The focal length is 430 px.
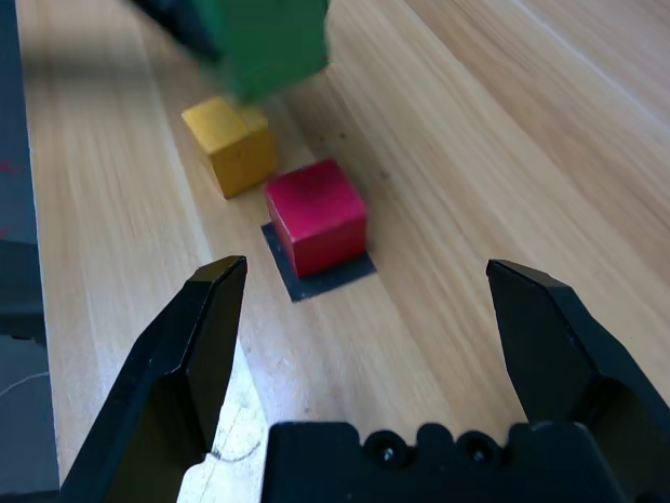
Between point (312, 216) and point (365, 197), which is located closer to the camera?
point (312, 216)

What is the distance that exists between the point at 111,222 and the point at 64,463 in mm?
132

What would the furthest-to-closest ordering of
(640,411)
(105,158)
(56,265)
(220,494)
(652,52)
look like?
(652,52)
(105,158)
(56,265)
(220,494)
(640,411)

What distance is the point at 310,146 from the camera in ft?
0.938

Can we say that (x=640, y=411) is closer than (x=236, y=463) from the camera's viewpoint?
Yes

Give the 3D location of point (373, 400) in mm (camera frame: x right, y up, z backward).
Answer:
(18, -69, -197)

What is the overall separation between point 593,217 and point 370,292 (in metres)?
0.141

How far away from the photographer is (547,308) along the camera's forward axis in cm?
9.9

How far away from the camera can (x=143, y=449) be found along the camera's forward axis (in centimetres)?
6.9

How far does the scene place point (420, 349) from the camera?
210 mm

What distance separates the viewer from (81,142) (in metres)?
0.290

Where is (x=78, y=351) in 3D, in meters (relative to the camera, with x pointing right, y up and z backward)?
(-0.129, -0.050, -0.211)

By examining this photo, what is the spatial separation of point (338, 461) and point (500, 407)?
160mm

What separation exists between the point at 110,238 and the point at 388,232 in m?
0.163

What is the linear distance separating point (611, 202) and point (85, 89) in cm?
37.2

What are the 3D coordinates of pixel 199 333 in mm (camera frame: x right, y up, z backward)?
(-27, -17, -86)

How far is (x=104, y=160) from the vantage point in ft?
0.922

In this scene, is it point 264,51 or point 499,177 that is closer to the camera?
point 264,51

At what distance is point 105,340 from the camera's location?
21.4 centimetres

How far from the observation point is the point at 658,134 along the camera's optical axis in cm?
28.5

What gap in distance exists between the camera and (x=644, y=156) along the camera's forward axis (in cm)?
27.5

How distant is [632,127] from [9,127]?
1.676m

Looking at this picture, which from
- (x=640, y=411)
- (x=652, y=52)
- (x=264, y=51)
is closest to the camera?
(x=640, y=411)
